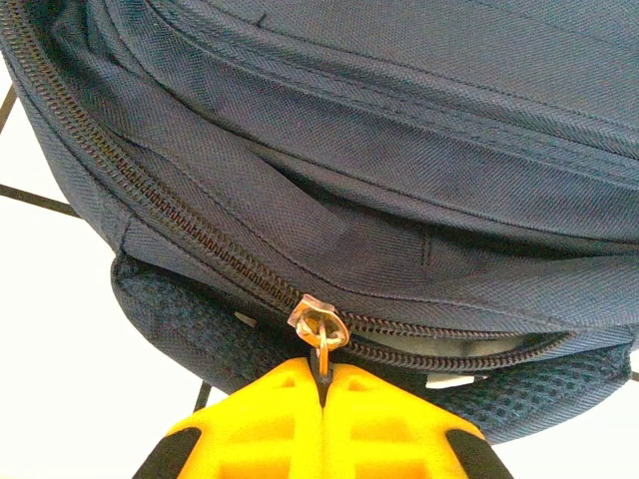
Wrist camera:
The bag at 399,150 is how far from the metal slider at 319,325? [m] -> 0.057
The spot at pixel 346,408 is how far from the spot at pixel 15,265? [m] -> 0.131
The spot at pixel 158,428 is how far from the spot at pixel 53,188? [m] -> 0.094
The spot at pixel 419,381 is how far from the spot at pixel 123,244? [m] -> 0.091
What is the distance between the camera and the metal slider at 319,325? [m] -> 0.094
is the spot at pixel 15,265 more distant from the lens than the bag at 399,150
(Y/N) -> Y
